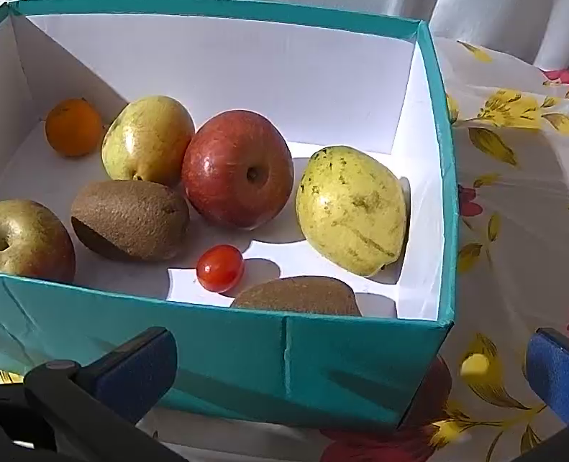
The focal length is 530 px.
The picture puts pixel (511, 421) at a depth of 25cm.
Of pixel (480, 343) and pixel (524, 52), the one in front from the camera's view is pixel (480, 343).
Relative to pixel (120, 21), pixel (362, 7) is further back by 14cm.
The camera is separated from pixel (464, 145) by 39cm.
